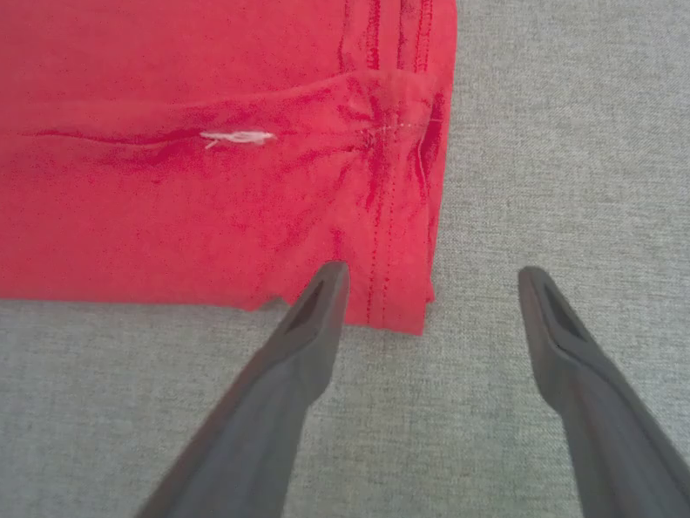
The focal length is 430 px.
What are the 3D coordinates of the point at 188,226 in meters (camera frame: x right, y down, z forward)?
(-0.055, -0.012, 0.165)

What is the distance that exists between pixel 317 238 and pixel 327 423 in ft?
0.200

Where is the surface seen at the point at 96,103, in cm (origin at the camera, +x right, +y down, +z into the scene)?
(-9.7, -6.1, 18.2)

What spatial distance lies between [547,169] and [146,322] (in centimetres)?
15.6

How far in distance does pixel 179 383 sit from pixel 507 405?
0.111m

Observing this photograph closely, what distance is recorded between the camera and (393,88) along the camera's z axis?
15.8 cm

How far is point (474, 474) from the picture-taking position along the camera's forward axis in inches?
5.40

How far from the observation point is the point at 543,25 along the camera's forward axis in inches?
6.79

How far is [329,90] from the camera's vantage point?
6.30 inches

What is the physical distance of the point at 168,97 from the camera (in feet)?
0.605

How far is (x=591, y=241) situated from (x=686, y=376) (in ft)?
0.178

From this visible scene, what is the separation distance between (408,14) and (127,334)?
0.541ft

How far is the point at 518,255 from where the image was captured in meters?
0.148

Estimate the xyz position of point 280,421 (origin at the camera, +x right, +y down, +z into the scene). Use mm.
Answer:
(-10, 26, 74)

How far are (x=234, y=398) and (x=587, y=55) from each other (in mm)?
185

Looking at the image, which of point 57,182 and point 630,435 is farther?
point 57,182

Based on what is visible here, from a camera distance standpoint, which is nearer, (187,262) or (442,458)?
(442,458)

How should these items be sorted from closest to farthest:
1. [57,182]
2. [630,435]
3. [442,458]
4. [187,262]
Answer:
[630,435]
[442,458]
[187,262]
[57,182]

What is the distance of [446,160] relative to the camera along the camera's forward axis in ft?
0.528

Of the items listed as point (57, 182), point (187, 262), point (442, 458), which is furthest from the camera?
point (57, 182)

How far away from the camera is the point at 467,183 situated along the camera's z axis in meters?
0.157

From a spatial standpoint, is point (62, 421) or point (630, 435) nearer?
point (630, 435)

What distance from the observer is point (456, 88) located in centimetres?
16.9
